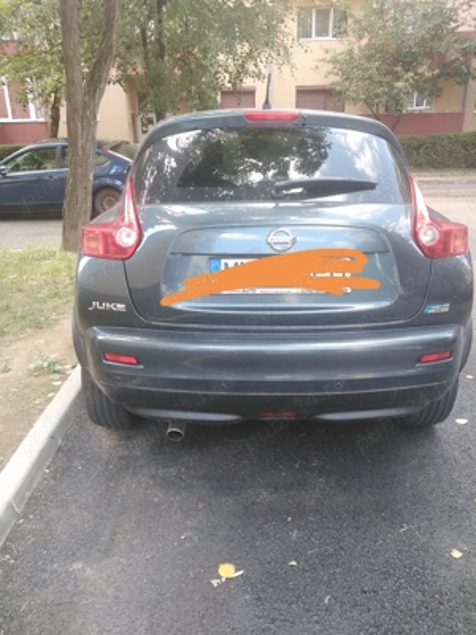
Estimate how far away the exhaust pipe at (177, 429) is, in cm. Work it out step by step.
Edges: (176, 420), (176, 441)
True size ≈ 9.1 cm
Size in pixels = 441 − 420 = 21 px
Focal length ≈ 480 px
Depth = focal length × true size ÷ size in pixels = 480 × 9.1 ÷ 21 = 208.0 cm
